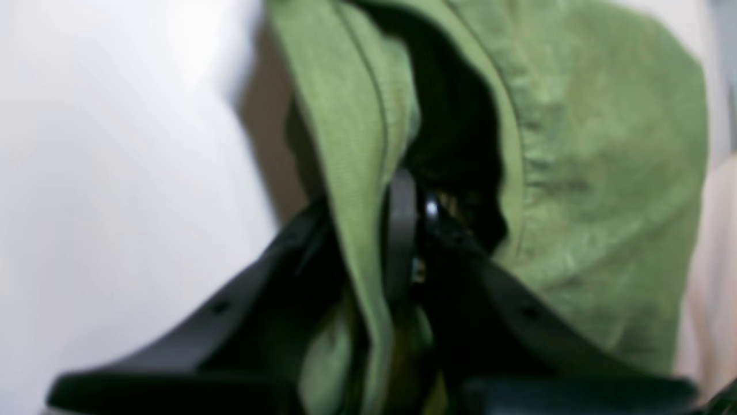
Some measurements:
Prompt: Distance of point x=39, y=23 from the lens? Report lengths in centimetres.
Response: 8.1cm

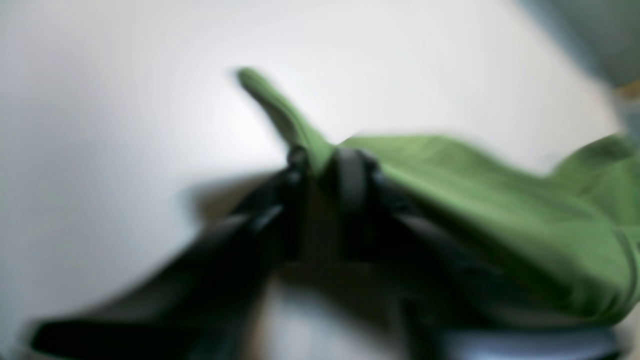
Prompt: Distance of point x=562, y=61 from the lens? Report lengths in centimetres.
Response: 51.0cm

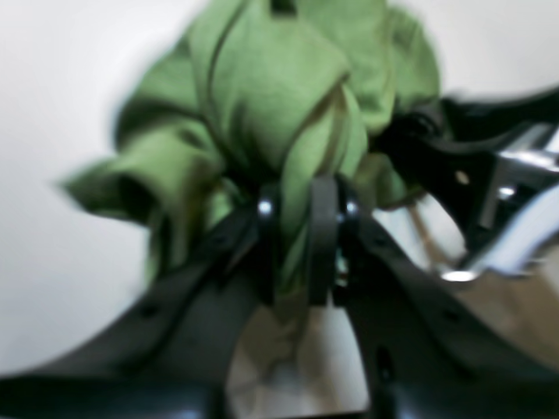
Prompt: Distance of point x=262, y=380 from the lens? Report lengths in centimetres.
Response: 16.8cm

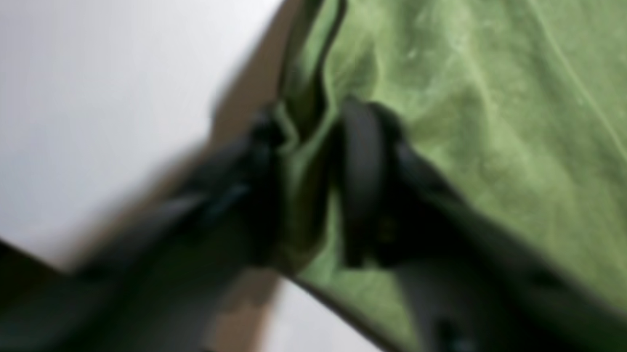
Prompt: Distance of the table seen at x=61, y=46 from the lens? Report lengths in centimetres.
Response: 10.0cm

